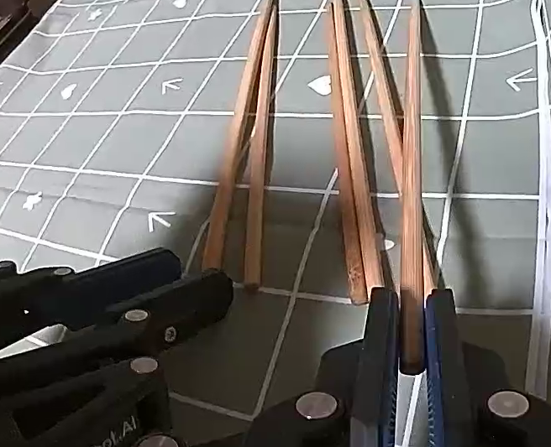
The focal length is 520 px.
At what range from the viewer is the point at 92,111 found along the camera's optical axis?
31.6 centimetres

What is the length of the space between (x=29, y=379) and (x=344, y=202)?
0.135 meters

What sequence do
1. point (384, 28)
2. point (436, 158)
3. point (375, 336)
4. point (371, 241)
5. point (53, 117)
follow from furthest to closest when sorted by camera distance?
point (53, 117)
point (384, 28)
point (436, 158)
point (371, 241)
point (375, 336)

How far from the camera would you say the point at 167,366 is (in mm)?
188

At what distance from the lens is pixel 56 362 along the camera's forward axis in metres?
0.119

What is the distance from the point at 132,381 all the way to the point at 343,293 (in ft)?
0.294

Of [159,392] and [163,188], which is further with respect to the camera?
[163,188]

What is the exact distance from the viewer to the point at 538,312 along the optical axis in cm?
14.6

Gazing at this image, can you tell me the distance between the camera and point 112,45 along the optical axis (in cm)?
36.7

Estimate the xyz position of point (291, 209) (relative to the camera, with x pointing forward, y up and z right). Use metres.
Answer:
(0.213, 0.006, 0.007)

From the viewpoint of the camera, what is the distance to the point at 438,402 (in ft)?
0.268

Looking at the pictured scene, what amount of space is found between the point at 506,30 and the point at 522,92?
0.175 ft

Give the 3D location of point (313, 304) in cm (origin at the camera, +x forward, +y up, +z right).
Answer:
(18.3, -2.9, 1.3)

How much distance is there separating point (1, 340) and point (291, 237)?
0.118 metres

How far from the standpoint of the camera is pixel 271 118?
0.830ft

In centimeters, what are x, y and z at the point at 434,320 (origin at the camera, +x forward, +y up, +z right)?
(10.6, -2.1, 3.3)

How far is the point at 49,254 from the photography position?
24.7 cm

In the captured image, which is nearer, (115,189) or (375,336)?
(375,336)

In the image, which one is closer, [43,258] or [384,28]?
[43,258]

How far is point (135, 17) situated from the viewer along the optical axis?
1.248 ft

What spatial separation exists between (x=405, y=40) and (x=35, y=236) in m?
0.226

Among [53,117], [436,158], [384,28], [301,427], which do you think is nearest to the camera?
[301,427]
